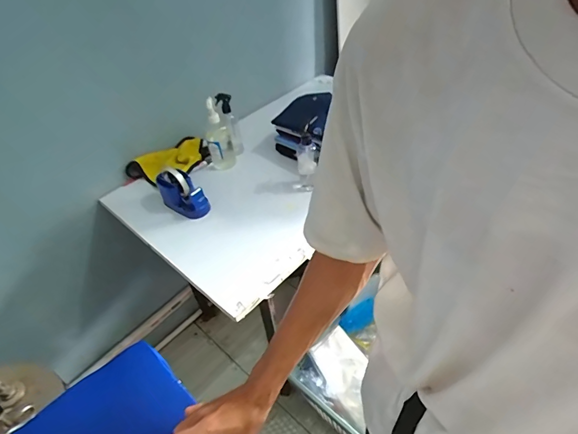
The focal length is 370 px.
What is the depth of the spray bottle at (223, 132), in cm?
107.3
